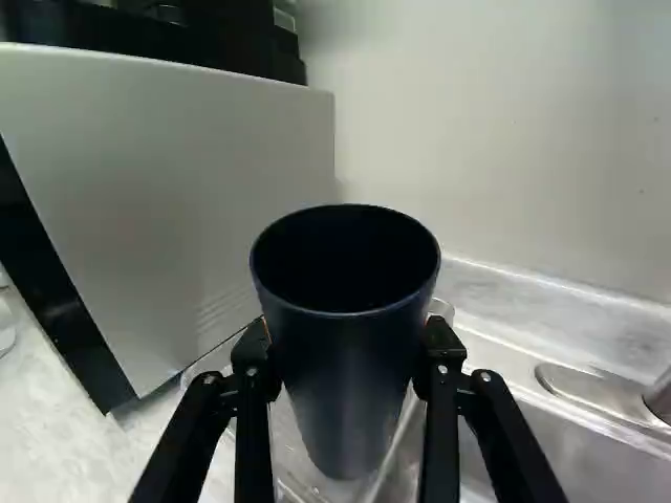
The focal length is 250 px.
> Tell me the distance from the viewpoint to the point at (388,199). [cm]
45.7 centimetres.
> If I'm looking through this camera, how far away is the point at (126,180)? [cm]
19.3 centimetres.
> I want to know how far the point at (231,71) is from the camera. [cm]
26.1 centimetres.
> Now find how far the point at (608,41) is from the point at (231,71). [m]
0.407 metres.
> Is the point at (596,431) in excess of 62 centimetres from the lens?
No.
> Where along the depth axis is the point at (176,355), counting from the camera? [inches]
10.6 inches.
